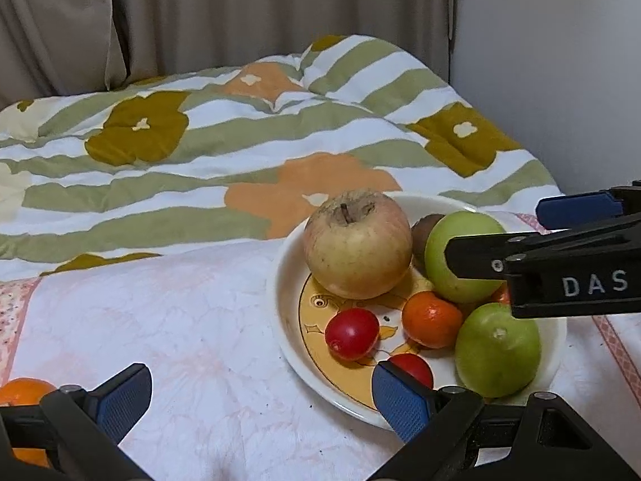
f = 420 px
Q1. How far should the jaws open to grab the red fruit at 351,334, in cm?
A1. ~3.4 centimetres

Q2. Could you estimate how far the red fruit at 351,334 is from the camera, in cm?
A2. ~24.3 centimetres

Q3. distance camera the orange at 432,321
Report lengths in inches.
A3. ~9.3 inches

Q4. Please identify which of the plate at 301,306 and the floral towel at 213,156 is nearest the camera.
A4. the plate

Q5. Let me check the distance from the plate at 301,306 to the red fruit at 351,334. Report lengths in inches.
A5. ~2.1 inches

